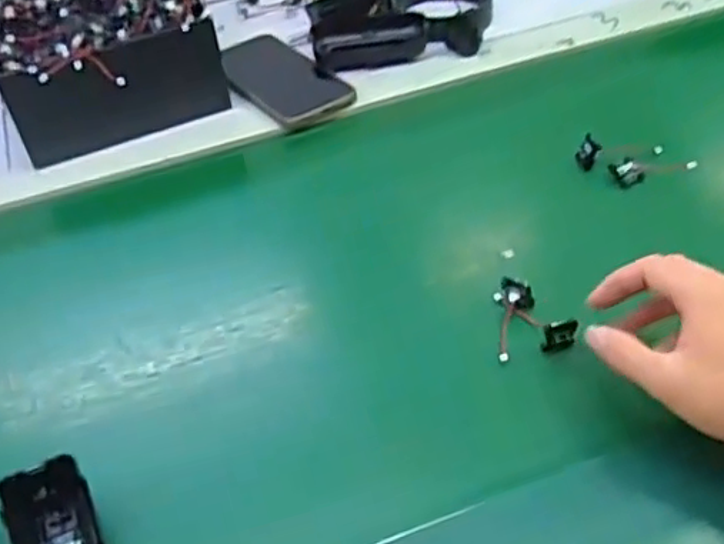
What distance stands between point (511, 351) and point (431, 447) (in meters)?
0.081

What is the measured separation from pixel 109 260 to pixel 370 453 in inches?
18.61

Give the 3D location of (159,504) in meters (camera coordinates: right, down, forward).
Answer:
(-0.120, 0.138, 0.464)

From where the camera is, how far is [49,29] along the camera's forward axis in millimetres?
683

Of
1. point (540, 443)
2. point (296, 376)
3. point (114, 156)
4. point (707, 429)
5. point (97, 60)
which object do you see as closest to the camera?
point (707, 429)

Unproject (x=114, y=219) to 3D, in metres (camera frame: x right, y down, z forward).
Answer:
(-0.262, -0.055, 0.856)

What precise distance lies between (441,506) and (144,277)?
0.515m

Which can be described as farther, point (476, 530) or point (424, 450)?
point (424, 450)

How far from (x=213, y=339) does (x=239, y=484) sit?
0.344 feet

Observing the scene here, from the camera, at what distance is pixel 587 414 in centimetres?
46.9

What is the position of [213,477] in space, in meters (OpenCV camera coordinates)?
(-0.091, 0.126, 0.480)

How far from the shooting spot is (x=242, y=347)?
1.742 ft

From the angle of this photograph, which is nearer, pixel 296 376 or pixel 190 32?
pixel 296 376

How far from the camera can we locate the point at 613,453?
0.451 meters

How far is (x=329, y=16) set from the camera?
0.808 meters

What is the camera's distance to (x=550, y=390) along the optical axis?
484mm

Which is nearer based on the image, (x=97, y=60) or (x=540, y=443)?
(x=540, y=443)

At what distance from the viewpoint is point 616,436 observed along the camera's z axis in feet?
1.503

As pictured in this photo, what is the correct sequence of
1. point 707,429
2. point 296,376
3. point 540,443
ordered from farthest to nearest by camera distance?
point 296,376 → point 540,443 → point 707,429

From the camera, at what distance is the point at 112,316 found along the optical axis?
0.859 m

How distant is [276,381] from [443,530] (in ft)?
0.492

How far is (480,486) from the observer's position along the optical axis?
47.0 cm

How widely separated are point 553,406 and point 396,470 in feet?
0.339
